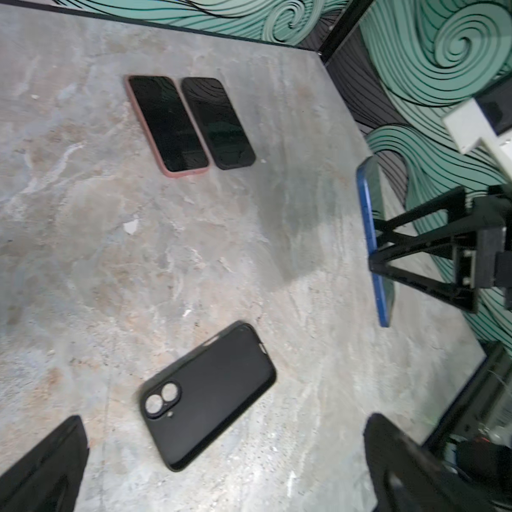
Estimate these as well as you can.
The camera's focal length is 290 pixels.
* **fingertip aim correction toward the pink-cased phone:** Left by 0.085 m / up by 0.046 m
* **gripper approach distance the black phone case at (222,376):** 0.170 m
* **the pink-cased phone depth value:** 0.374 m
* **side offset from the gripper to the black phone case at (222,376):** Right by 0.002 m
